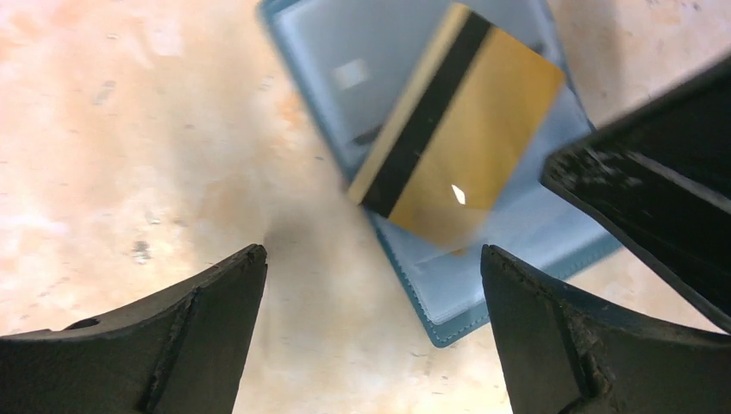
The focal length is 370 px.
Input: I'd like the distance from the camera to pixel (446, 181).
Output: 15.0 centimetres
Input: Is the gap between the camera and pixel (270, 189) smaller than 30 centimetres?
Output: yep
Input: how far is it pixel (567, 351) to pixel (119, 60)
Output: 17.9 centimetres
